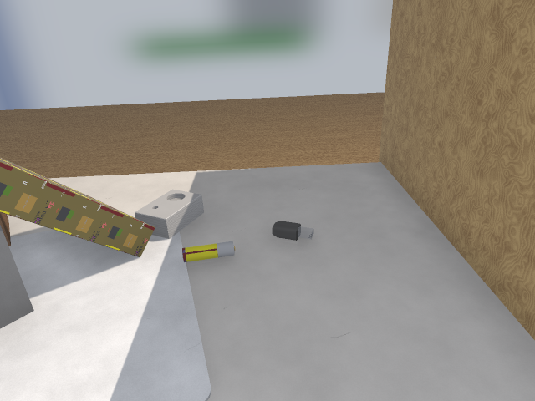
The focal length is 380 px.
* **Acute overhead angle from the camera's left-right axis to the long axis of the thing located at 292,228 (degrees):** 20
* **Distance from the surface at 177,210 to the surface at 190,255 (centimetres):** 7.3
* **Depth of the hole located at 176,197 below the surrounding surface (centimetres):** 0.6
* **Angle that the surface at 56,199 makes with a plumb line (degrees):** 0
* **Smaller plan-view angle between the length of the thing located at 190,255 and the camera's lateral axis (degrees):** 11
